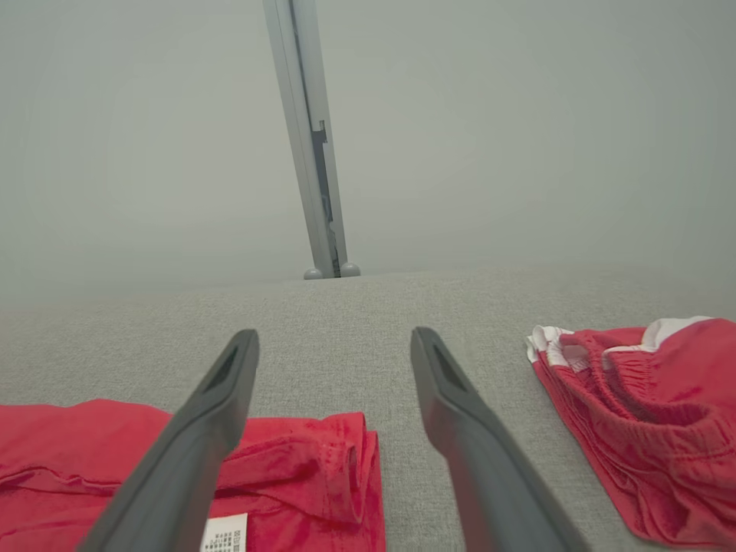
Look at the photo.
the spot at (x=379, y=208) depth estimate - 709 mm
depth of the spot at (x=407, y=63) - 606 mm
the spot at (x=499, y=491) depth estimate - 63 mm
the spot at (x=0, y=531) vs the spot at (x=427, y=156) nearer - The spot at (x=0, y=531)
